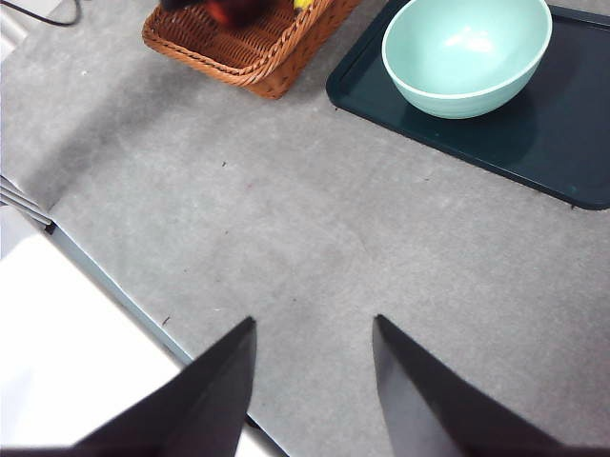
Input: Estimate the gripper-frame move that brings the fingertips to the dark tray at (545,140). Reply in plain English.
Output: The dark tray is 17.4 cm to the right, 1.6 cm up and 22.2 cm forward.
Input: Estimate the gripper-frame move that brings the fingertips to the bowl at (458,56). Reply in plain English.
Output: The bowl is 12.7 cm to the right, 7.5 cm up and 30.1 cm forward.
